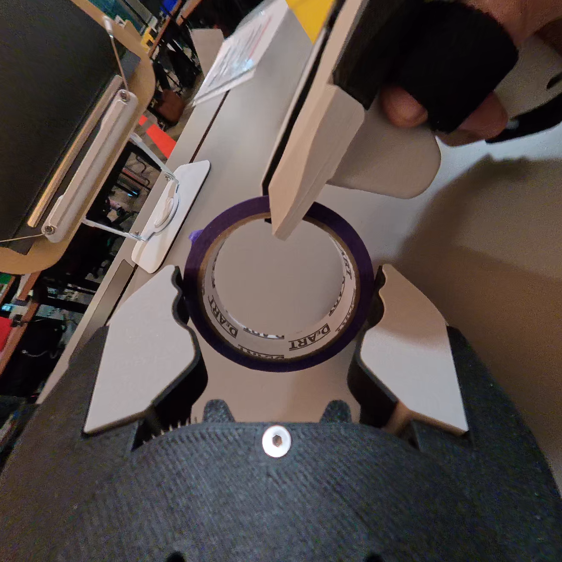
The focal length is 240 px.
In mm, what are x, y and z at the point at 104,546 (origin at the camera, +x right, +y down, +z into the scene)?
(-28, 43, 38)

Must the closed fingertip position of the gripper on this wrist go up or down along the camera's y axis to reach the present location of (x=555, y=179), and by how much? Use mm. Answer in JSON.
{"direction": "up", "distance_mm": 44}

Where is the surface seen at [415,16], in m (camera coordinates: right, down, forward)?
(0.036, -0.071, 0.064)

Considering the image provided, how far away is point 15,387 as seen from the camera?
4.504 feet

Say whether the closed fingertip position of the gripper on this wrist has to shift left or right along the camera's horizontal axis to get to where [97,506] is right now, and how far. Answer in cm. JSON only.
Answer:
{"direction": "left", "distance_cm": 3.1}

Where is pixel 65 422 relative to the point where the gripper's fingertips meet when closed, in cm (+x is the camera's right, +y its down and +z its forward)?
(-5.0, 4.4, -8.7)

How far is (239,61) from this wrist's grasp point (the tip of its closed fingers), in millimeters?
596

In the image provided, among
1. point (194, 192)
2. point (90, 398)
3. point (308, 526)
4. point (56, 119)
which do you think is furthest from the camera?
point (194, 192)

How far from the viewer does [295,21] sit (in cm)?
40.5

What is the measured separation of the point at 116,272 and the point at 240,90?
1.527 feet

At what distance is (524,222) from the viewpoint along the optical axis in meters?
0.127

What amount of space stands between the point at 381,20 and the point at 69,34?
1.328 feet

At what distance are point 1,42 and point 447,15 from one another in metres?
0.438

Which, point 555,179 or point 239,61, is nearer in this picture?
point 555,179

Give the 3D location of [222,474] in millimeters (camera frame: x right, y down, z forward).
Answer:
(-11, 37, 45)

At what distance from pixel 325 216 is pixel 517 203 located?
11.5 cm

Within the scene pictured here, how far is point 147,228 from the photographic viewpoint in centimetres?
49.7

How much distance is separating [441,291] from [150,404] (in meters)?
0.153

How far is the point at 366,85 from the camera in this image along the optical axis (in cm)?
7.0

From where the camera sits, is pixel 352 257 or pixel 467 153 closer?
pixel 352 257

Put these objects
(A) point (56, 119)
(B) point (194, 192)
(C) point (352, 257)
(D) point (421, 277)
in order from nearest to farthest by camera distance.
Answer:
(C) point (352, 257)
(D) point (421, 277)
(A) point (56, 119)
(B) point (194, 192)

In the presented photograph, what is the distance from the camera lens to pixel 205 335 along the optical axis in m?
0.127

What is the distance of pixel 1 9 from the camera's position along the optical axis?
252mm

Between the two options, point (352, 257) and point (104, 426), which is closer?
point (104, 426)

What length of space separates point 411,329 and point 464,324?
0.233 feet

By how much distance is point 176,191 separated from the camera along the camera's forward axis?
1.526 feet

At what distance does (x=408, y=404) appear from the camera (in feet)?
0.197
